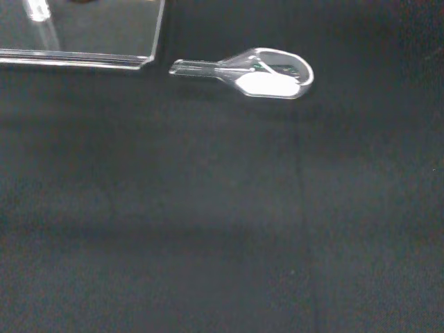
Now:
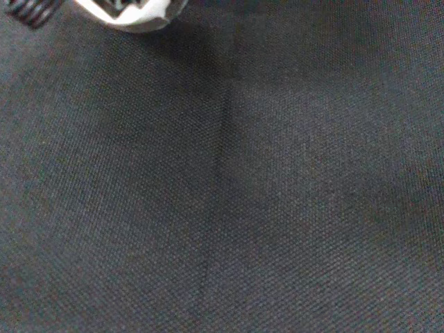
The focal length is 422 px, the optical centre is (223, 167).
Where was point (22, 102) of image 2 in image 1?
[223, 165]
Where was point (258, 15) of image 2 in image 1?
[303, 120]
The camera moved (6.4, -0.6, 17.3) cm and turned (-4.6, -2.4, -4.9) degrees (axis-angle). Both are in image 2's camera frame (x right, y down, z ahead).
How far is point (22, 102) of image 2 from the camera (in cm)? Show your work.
Same point in image 1: (223, 165)
Lens distortion: small
Without the rotation = (223, 165) rotated by (4.6, 2.4, 4.9) degrees = (242, 132)
Parallax in x = 242 - 22 = 220 px
Pixels from centre = 242 - 223 = 19 px
Depth = (focal length * move right - pixels from centre * move ahead) / parallax = (422 * 6.4 - 19 * 17.3) / 220 = (2700.8 - 328.7) / 220 = 2372.1 / 220 = 10.8 cm
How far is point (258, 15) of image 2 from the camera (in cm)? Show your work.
Same point in image 1: (303, 120)
Lens distortion: small
Without the rotation = (303, 120) rotated by (4.6, 2.4, 4.9) degrees = (328, 93)
Parallax in y = 93 - 15 = 78 px
Pixels from centre = 93 - 167 = -74 px
Depth = (focal length * move down - pixels from centre * move ahead) / parallax = (422 * (-0.6) - (-74) * 17.3) / 78 = (-253.2 - (-1280.2)) / 78 = 1027 / 78 = 13.2 cm
